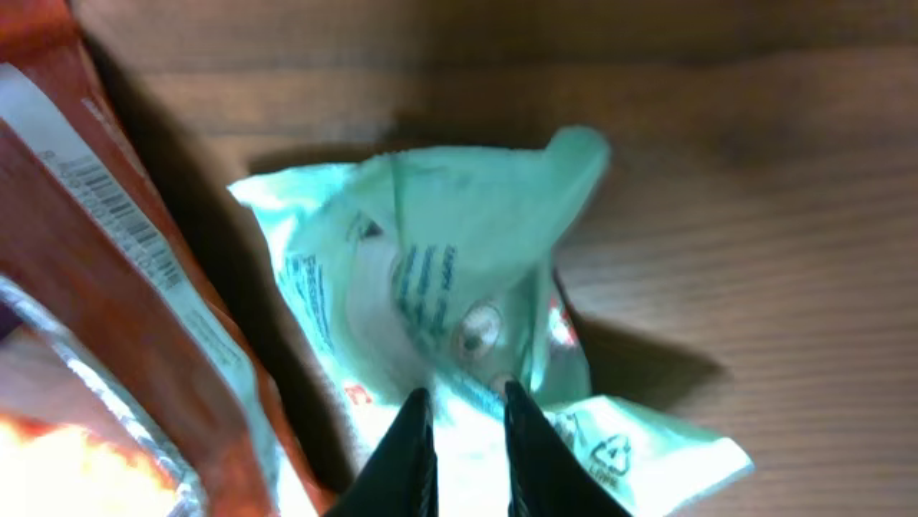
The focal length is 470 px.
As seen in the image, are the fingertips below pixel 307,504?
no
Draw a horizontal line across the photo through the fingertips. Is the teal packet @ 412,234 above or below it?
above
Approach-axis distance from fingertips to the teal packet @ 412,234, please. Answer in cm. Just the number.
1.8
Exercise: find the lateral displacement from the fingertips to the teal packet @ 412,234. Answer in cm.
0.9 to the left
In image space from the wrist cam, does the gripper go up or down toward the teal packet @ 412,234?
up
